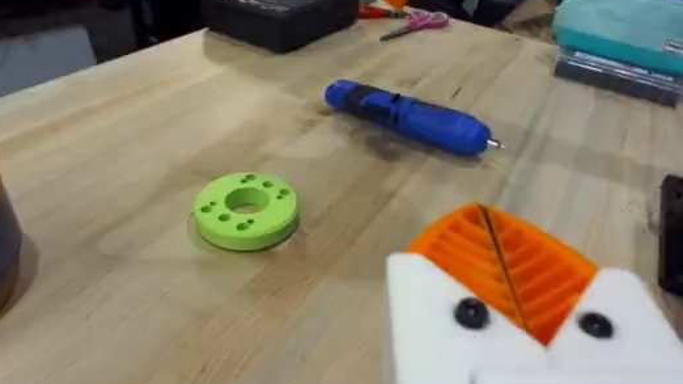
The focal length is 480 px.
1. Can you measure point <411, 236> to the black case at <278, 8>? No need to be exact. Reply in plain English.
About 452 millimetres.
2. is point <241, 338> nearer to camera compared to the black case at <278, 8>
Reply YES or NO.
YES
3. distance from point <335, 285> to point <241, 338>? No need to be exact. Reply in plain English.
It comes to 82 millimetres.
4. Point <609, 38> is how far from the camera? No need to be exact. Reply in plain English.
Maybe 730 millimetres.
